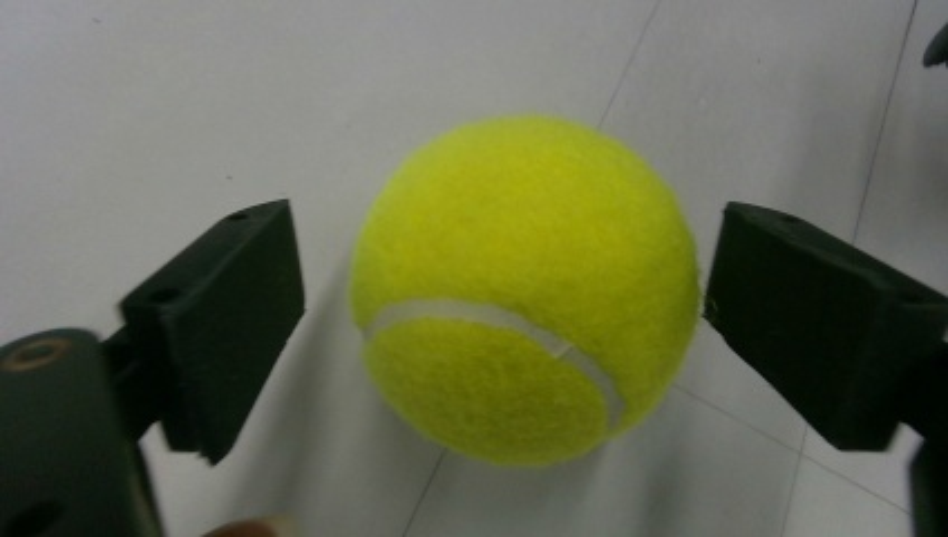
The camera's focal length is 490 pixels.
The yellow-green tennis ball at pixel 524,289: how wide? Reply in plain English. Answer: The real-world width of the yellow-green tennis ball at pixel 524,289 is close to 0.055 m.
